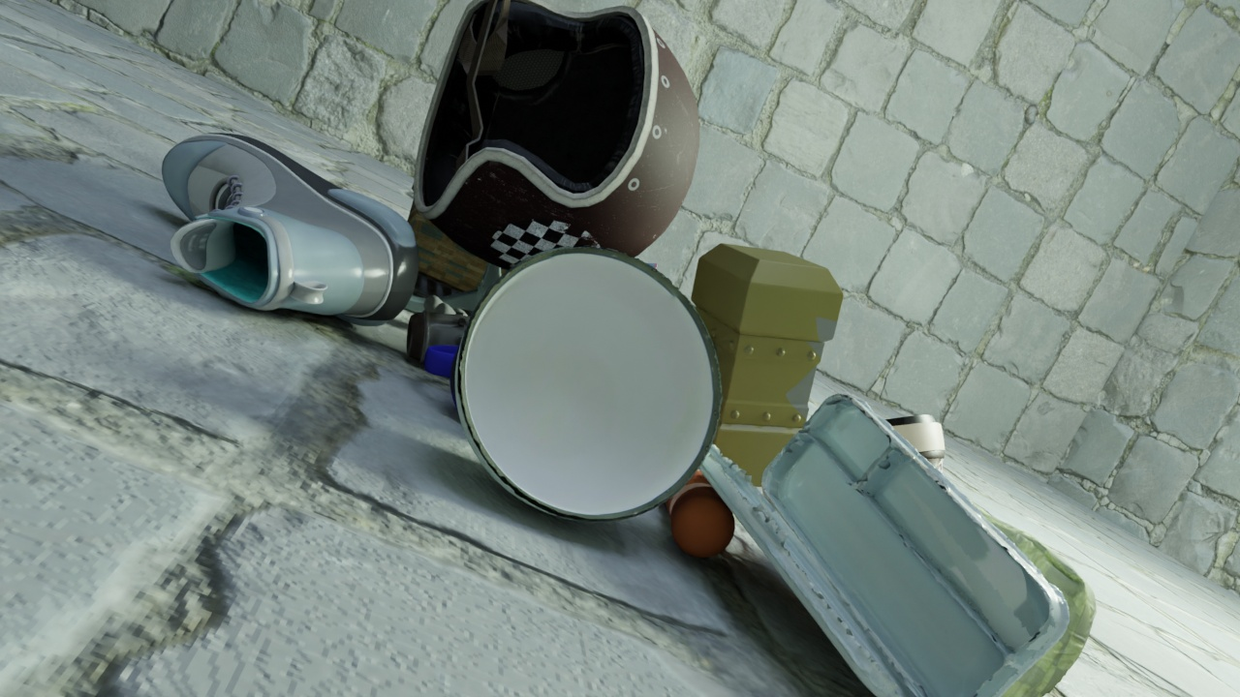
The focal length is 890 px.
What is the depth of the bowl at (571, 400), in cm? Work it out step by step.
Endpoints: (586, 248), (586, 520)
Physical size ≈ 15.8 cm
Apparent size = 520 − 248 = 272 px
Distance from the camera = focal length × physical size ÷ apparent size = 890 × 15.8 ÷ 272 = 51.7 cm
